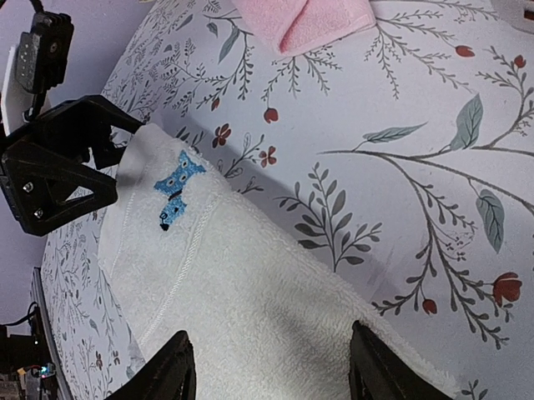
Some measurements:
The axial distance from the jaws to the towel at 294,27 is 13 centimeters.
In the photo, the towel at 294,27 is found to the right of the gripper.
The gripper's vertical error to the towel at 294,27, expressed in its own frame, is 12 centimeters up.
